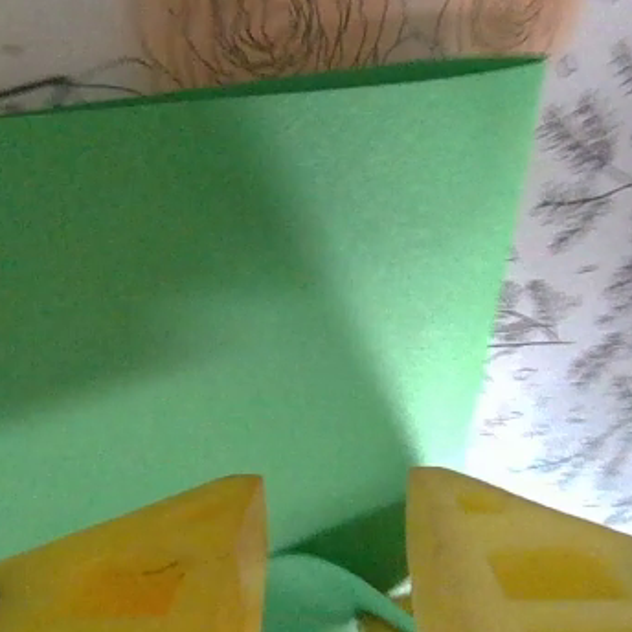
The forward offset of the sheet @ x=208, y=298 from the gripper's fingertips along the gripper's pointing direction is 2.3 centimetres.
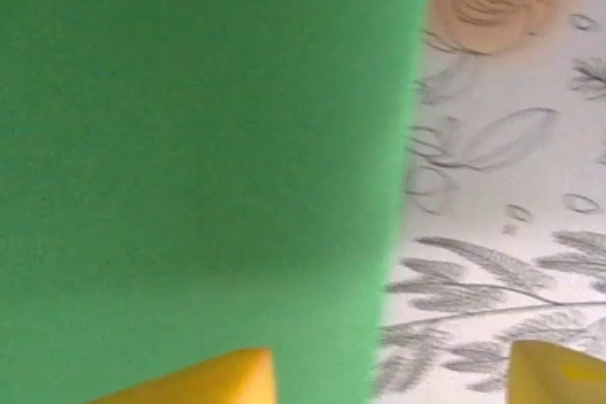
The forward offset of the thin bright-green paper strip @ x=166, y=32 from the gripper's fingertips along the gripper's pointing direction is 5.2 centimetres.
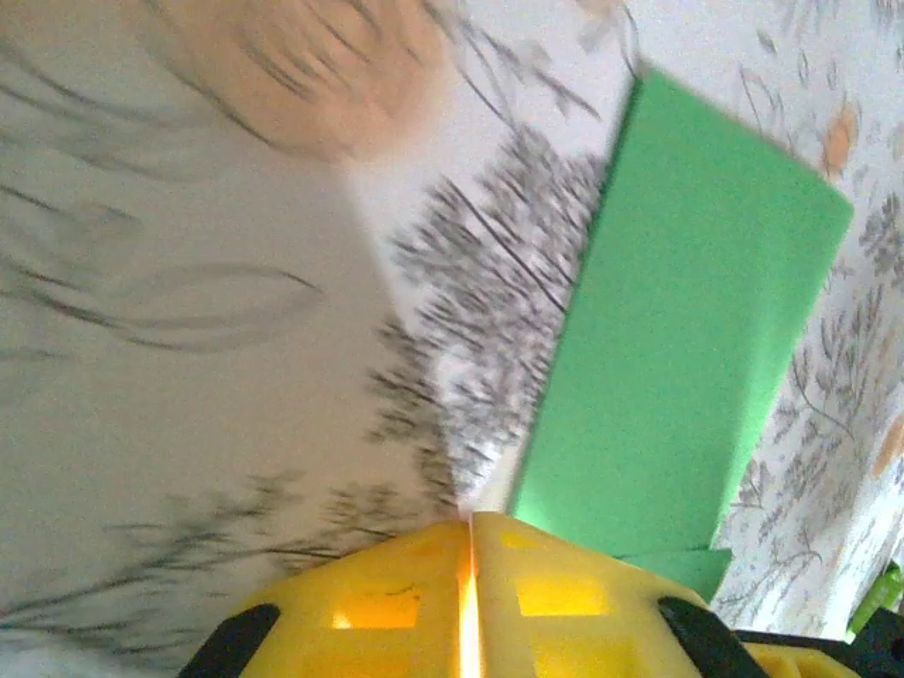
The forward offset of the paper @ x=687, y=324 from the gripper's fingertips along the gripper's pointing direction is 4.0 centimetres.
